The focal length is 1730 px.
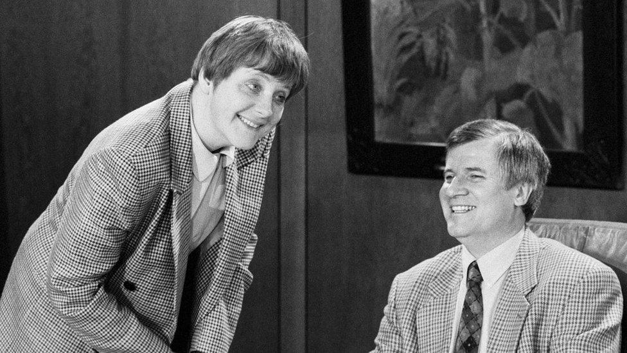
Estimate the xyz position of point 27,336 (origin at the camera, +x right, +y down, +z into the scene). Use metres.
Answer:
(-0.73, 0.41, 4.42)

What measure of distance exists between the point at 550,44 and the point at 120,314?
2203mm

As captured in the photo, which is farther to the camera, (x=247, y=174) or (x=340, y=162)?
(x=340, y=162)

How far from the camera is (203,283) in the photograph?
4.79 metres

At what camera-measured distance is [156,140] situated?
13.7ft

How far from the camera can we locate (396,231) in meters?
6.98

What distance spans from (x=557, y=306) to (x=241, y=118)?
0.93 m

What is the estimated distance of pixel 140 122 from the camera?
423 centimetres

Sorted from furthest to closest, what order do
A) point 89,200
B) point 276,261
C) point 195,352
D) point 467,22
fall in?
point 276,261 > point 467,22 > point 195,352 > point 89,200

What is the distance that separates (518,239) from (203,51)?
1051mm

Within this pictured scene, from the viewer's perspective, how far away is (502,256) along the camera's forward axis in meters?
4.76

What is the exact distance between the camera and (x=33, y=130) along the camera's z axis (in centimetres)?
849

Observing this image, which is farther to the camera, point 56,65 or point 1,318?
point 56,65

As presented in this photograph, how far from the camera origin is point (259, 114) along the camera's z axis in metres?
4.21

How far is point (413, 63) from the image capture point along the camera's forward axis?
21.5 ft

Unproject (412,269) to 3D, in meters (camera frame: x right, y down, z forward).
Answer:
(0.29, 0.28, 5.16)

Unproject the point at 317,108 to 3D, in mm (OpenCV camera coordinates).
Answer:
(15, -287, 7270)

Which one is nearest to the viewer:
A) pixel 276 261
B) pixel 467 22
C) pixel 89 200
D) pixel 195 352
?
pixel 89 200

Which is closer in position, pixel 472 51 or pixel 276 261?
pixel 472 51

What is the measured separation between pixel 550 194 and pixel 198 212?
193 cm

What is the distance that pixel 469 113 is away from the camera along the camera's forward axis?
6.35 metres

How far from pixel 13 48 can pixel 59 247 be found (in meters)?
4.52

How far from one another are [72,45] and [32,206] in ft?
2.81
